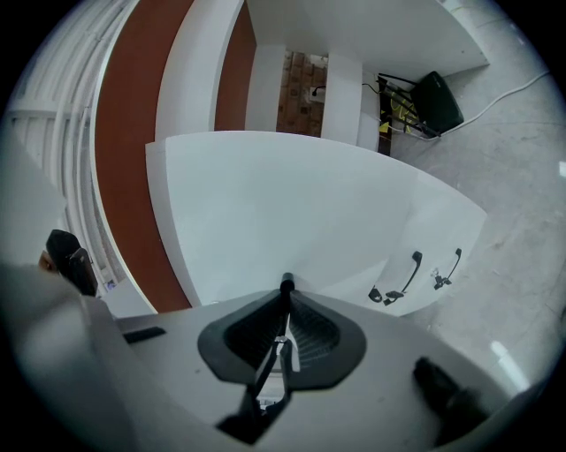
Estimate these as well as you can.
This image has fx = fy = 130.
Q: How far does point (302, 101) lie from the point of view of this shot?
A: 54.8 centimeters, roughly.
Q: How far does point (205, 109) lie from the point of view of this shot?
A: 9.6 centimeters, roughly.
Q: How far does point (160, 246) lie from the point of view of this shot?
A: 14.1 centimeters, roughly.
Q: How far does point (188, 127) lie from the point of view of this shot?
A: 10.0 centimeters, roughly.
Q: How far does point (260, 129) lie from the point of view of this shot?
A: 44.4 centimeters, roughly.
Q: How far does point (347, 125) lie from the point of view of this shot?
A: 43.4 centimeters, roughly.
